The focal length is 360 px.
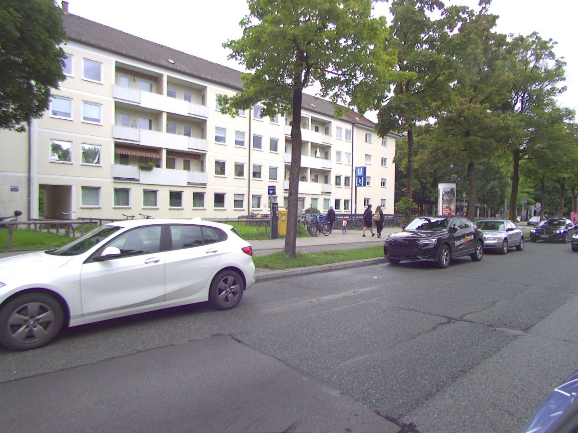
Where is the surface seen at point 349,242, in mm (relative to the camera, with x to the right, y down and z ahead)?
(2709, 1138, 16267)

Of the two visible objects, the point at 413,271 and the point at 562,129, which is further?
the point at 562,129

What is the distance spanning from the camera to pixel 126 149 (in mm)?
27439

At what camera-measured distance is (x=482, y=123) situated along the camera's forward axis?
2151 cm

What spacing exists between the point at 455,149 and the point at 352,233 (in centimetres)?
708

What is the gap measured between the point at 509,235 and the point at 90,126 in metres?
26.4

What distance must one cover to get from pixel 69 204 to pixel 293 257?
21.5 metres

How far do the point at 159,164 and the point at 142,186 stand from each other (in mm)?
2468

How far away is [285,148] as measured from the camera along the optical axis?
4413 cm

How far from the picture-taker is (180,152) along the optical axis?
31340 mm

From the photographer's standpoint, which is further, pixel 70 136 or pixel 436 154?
pixel 70 136

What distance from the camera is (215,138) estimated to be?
38324mm

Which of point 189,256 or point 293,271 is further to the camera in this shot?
point 293,271

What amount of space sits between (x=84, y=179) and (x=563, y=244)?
29.9 m

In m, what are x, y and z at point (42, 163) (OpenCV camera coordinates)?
(-16.35, -3.35, 23.24)

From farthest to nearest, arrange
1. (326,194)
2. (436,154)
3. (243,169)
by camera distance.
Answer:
(326,194) > (243,169) > (436,154)

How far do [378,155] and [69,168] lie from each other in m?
39.1

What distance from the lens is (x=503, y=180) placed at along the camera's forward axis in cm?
5209

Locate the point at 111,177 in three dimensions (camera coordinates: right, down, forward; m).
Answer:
(-13.21, -2.79, 26.28)

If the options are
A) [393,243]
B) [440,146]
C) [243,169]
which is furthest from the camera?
[243,169]

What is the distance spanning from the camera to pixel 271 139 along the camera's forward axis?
39.6 m

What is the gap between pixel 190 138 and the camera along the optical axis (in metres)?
30.6

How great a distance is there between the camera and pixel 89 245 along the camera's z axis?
4537 mm
